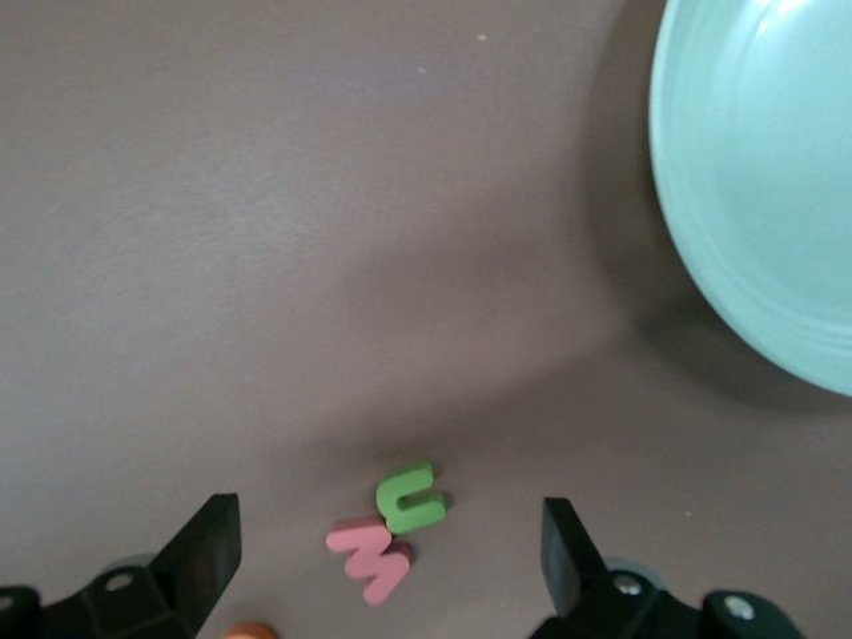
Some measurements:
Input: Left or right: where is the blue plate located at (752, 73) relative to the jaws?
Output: Right, as far as I can tell.
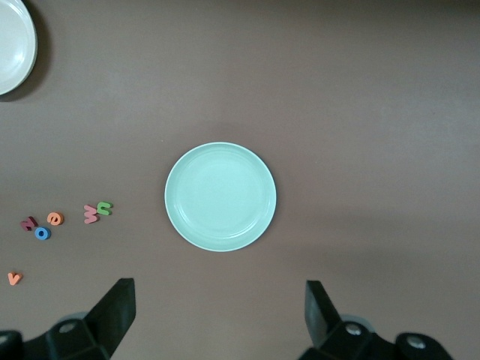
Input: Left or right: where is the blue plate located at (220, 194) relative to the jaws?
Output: Left, as far as I can tell.
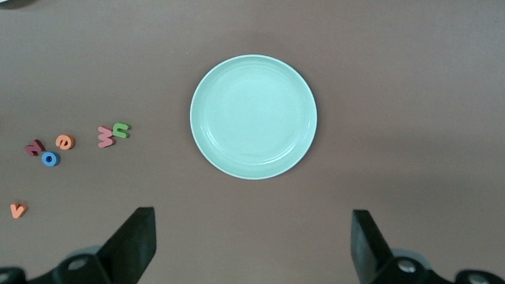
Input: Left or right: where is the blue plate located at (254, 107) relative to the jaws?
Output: Left, as far as I can tell.
